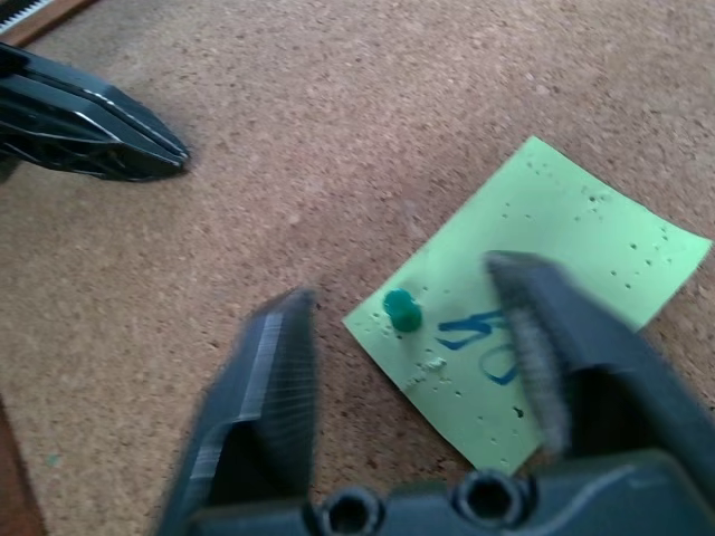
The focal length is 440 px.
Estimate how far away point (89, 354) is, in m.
0.127
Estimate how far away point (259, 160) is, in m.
0.149
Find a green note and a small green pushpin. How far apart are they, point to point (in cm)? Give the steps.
Green note: at (559, 247), depth ≈ 11.7 cm
Small green pushpin: at (402, 312), depth ≈ 10.9 cm
Difference across the image ≈ 4.6 cm
Depth difference = 11.7 - 10.9 = 0.8 cm
Total distance = sqrt(difference across the image^2 + depth difference^2) = sqrt(4.6^2 + 0.8^2) = 4.7 cm
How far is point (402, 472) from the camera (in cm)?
10.1
